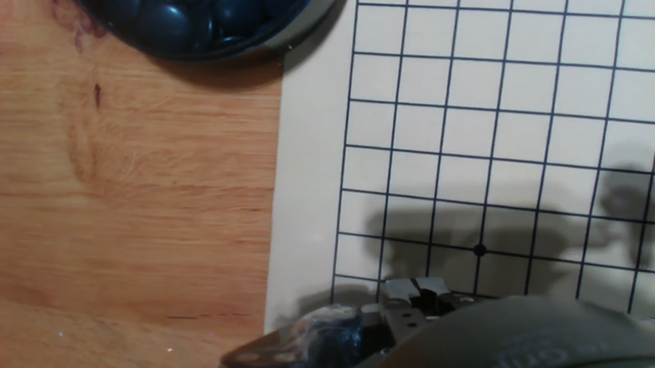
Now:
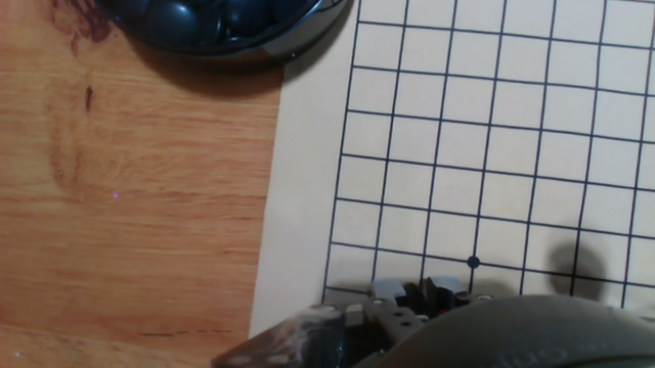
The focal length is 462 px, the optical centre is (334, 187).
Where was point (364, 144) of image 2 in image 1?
[368, 134]
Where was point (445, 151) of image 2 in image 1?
[451, 139]
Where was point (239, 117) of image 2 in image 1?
[243, 109]
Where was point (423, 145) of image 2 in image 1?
[428, 134]
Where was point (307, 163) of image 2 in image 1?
[312, 154]
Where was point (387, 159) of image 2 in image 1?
[391, 149]
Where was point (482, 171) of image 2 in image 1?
[489, 158]
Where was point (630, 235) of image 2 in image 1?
[645, 222]
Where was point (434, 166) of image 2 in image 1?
[439, 154]
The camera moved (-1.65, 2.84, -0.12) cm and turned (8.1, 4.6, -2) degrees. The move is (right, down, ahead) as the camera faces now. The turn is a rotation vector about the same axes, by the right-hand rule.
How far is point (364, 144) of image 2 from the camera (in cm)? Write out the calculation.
Match in image 1: (368, 134)
Lens distortion: small
With the camera's turn undone = (368, 134) rotated by (-8.1, -4.6, 2) degrees = (331, 200)
Parallax in y = 200 - 144 = 56 px
Pixels from centre = 200 - 187 = 13 px
Depth = (focal length × move down - pixels from centre × move ahead) / parallax = (462 × 2.84 - 13 × (-0.12)) / 56 = (1312.08 - (-1.56)) / 56 = 1313.64 / 56 = 23.5 cm
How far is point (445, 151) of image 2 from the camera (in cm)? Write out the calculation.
Match in image 1: (451, 139)
Lens distortion: small
With the camera's turn undone = (451, 139) rotated by (-8.1, -4.6, 2) degrees = (412, 208)
Parallax in y = 208 - 151 = 57 px
Pixels from centre = 208 - 187 = 21 px
Depth = (focal length × move down - pixels from centre × move ahead) / parallax = (462 × 2.84 - 21 × (-0.12)) / 57 = (1312.08 - (-2.52)) / 57 = 1314.6 / 57 = 23.1 cm
